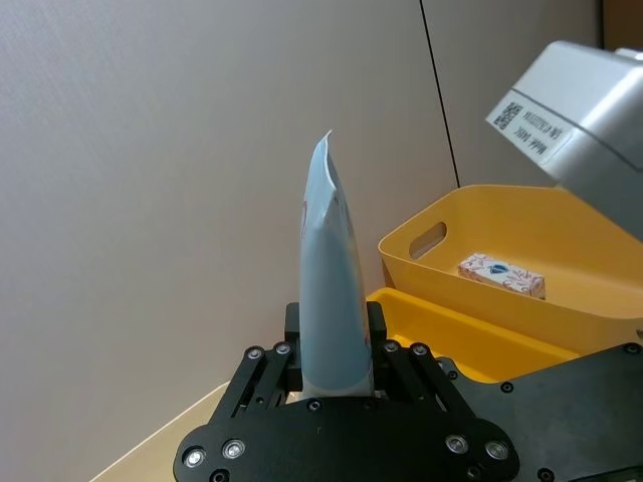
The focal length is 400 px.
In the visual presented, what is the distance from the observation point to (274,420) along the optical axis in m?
0.114

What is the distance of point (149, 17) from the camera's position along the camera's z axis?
0.324 meters

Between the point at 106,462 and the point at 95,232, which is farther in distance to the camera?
the point at 106,462

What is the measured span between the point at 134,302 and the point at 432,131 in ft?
1.382

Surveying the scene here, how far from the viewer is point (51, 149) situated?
0.303m

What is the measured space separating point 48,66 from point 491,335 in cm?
43.7

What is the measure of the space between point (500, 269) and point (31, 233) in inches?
18.36

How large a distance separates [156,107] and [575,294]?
1.667ft

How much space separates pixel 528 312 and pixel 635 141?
308 millimetres

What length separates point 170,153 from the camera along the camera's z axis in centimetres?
35.3

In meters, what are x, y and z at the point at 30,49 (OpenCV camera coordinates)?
(-0.212, -0.141, 0.286)

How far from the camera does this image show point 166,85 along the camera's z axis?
341mm

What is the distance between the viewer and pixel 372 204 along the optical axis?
1.636 ft

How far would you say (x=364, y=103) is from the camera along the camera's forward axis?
0.464 m

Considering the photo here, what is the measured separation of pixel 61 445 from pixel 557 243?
0.585 m

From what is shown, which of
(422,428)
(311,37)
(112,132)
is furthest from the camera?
(311,37)

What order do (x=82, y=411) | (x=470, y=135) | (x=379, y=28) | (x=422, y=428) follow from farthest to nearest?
(x=470, y=135), (x=379, y=28), (x=82, y=411), (x=422, y=428)

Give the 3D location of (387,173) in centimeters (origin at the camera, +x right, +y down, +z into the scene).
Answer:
(8.5, -8.8, 50.4)

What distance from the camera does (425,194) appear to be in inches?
21.66

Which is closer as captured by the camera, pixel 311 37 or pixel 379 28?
pixel 311 37

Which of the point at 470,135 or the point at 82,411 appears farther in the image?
the point at 470,135

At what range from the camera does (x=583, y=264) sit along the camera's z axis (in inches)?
19.33

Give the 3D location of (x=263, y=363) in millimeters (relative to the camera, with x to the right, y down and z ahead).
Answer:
(-21, 44, 144)
